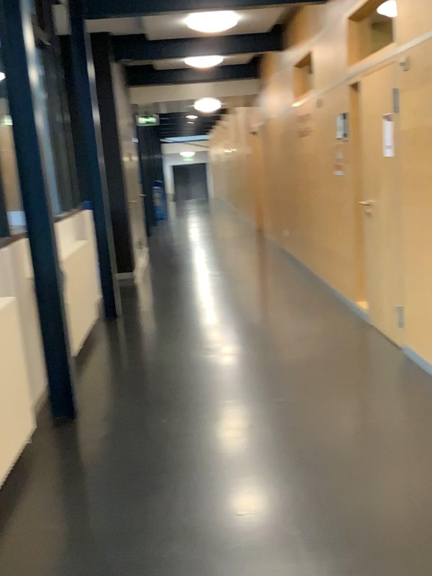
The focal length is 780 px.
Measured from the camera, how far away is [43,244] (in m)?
4.70

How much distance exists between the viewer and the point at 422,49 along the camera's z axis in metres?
4.67

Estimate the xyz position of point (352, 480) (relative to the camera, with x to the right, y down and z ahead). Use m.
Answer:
(0.62, 0.87, 3.47)

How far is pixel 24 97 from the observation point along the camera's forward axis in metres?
4.57

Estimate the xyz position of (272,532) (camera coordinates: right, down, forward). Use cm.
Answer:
(22, 97, 304)

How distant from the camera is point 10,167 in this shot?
183 inches

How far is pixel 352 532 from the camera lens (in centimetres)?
298

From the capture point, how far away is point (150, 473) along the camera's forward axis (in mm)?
3739

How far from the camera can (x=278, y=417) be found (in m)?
4.36

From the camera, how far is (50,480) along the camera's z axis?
376cm

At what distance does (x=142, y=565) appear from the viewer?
2.85m
